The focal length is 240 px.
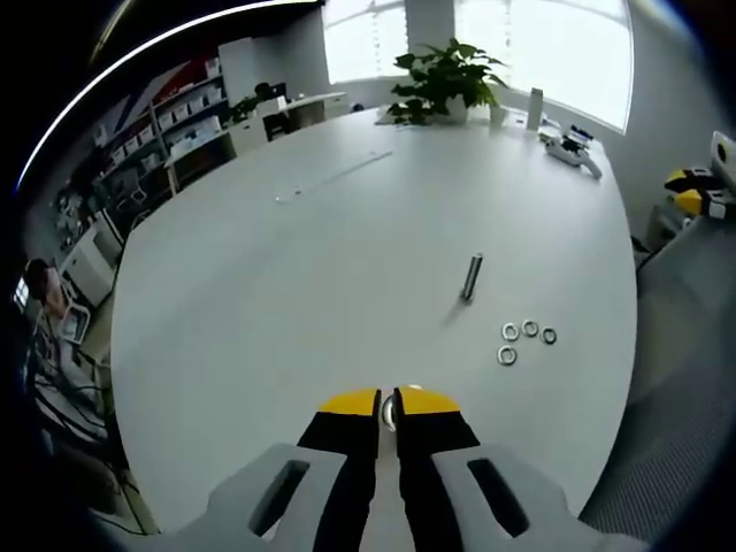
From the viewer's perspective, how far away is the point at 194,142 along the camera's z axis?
1815mm

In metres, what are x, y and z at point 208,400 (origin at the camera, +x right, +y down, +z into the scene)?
(-0.177, 0.124, 0.177)

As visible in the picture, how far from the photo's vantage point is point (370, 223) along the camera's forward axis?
33.7cm

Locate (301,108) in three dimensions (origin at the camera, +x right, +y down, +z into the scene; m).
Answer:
(-1.085, -2.291, 2.545)

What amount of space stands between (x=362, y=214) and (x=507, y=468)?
350mm

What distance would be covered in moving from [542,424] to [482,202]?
32.9 cm

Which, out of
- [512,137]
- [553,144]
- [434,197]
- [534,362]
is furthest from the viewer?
[512,137]

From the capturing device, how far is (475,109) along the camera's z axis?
31.43 inches

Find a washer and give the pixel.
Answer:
(390,412)

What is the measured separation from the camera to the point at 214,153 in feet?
10.070

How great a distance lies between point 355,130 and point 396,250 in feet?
2.119

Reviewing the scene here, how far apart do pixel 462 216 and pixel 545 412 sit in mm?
278

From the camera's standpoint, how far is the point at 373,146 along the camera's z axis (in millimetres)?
576

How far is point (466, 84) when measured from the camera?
1.912 ft

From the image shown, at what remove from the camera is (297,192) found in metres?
0.428

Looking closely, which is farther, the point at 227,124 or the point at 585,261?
the point at 227,124

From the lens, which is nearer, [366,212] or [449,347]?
[449,347]

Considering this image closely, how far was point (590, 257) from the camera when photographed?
26.6 centimetres
